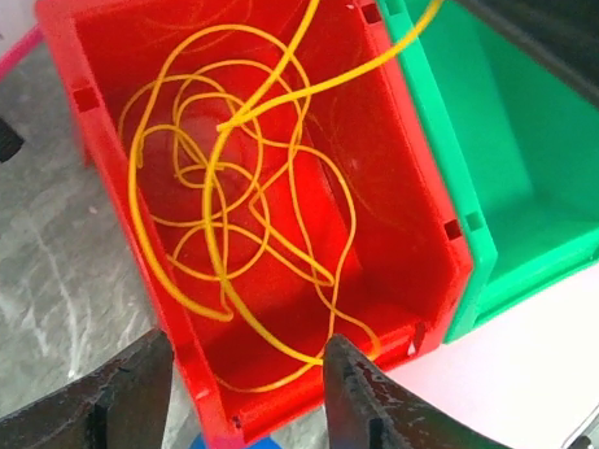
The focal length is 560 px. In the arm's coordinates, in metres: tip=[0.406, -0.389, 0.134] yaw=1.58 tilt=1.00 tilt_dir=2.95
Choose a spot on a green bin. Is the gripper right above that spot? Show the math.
Green bin: pixel (555, 179)
Where the gripper would land: (181, 331)
Offset right in the picture: about 0.201 m
Offset up in the picture: about 0.084 m
Picture right, in the arm's axes = (cos(yaw), sin(yaw)) = (cos(1.58), sin(1.58)) = (-0.009, 1.000)
Picture up, in the arm's axes = (-sin(yaw), cos(yaw)) = (-1.000, -0.009)
Move = offset right * picture right + offset up * picture up = 0.201 * (-0.009, 1.000) + 0.084 * (-1.000, -0.009) = (-0.086, 0.200) m
New position = tip + move = (0.406, -0.389) + (-0.086, 0.200) = (0.320, -0.189) m
Length of the move = sqrt((-0.086)^2 + 0.200^2) = 0.218 m
Lined up (within 0.02 m)? 0.218 >= 0.02, so no
